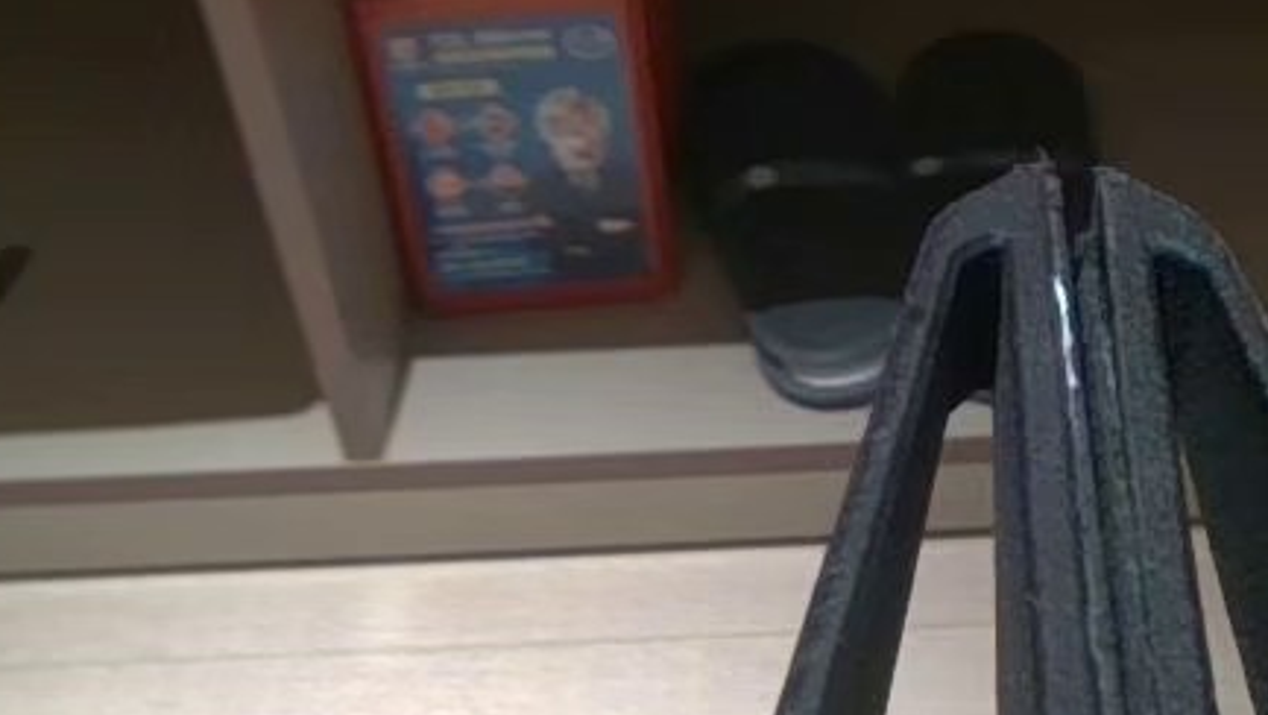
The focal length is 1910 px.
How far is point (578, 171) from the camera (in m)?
0.944
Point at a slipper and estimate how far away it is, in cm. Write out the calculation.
Pixel: (797, 183)
Edge pixels: (715, 249), (919, 194)
Apparent span = sqrt((919 - 715)^2 + (249 - 194)^2) = 211 px
Real span: about 11.0 cm
Depth = focal length * real span / apparent span = 1910 * 11.0 / 211 = 99.6 cm
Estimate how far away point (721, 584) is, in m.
0.951
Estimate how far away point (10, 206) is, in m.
1.063
